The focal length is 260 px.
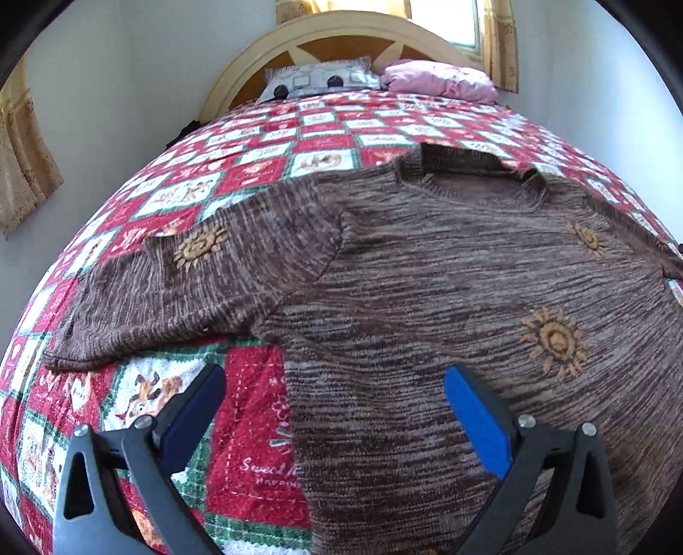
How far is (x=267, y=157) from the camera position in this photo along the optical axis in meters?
0.34

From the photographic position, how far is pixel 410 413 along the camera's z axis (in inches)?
4.08

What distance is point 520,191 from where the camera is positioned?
0.22 m

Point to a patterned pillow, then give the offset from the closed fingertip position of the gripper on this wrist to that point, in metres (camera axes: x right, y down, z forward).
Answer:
[316, 79], offset (-0.084, -1.064, 0.828)

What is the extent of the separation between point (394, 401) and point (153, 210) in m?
0.38

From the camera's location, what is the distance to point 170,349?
0.14 m

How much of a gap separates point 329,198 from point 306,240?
57 millimetres

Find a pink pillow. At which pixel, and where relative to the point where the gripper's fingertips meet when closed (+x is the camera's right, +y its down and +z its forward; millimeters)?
[439, 81], offset (496, -1012, 715)

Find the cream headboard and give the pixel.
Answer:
[341, 30]

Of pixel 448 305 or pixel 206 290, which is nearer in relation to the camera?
pixel 448 305

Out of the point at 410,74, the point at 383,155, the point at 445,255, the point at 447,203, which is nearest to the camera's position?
the point at 445,255

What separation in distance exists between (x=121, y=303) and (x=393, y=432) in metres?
0.23

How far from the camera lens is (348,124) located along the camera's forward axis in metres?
0.48

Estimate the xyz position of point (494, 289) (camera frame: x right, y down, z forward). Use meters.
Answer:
(0.104, -0.001, 0.145)

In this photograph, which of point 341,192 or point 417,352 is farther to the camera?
point 341,192

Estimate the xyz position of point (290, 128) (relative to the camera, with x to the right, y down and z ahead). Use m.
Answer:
(-0.096, -0.369, 0.506)

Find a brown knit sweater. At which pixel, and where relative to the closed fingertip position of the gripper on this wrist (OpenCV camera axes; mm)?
[427,278], offset (58, -43, 24)

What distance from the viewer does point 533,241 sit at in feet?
0.56

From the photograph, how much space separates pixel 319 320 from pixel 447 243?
0.11 meters

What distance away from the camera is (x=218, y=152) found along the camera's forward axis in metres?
0.44

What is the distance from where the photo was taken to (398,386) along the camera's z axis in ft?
0.37
